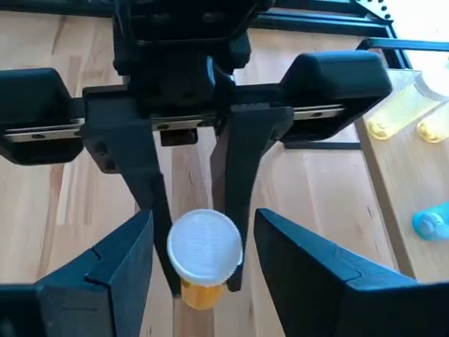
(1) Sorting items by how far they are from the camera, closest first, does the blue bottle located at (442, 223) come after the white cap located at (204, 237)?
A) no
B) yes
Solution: B) yes
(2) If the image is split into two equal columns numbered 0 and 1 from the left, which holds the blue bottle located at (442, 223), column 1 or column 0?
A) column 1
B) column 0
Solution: A) column 1
